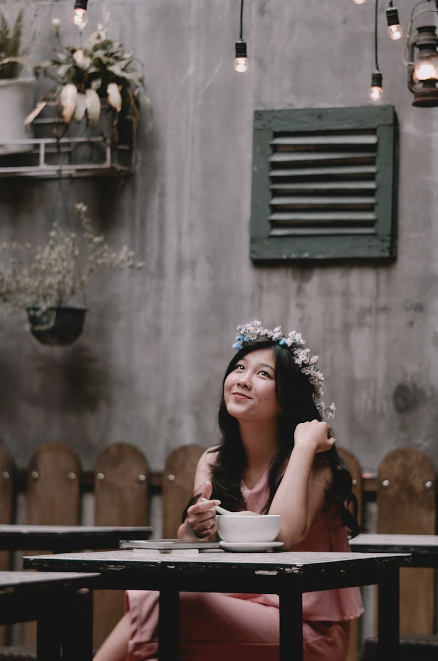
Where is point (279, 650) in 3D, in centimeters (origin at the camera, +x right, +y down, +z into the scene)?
(15, 77, 270)

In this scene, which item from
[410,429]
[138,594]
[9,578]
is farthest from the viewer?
[410,429]

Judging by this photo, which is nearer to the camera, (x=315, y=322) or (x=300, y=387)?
(x=300, y=387)

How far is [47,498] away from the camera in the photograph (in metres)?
5.49

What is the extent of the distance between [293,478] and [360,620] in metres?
2.10

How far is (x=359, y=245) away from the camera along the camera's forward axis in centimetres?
530

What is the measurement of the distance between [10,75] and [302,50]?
4.98ft

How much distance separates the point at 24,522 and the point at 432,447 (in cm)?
204

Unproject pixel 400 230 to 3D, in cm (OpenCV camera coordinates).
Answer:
(87, -48, 528)

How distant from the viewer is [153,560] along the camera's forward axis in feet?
8.45

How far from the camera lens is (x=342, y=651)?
133 inches

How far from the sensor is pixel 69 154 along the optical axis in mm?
5693

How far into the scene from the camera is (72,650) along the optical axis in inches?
93.8

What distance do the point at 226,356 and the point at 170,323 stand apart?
34 cm

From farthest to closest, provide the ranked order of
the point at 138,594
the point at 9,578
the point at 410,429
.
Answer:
1. the point at 410,429
2. the point at 138,594
3. the point at 9,578

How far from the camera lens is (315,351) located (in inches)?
212

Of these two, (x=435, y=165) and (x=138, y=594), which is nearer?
(x=138, y=594)

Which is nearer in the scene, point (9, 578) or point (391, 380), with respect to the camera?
point (9, 578)

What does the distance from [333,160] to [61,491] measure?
6.87 feet

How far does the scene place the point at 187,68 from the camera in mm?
5631

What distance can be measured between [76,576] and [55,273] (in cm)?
327

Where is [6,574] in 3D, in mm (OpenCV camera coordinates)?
(-438, 504, 2307)

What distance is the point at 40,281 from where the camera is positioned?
5526 mm
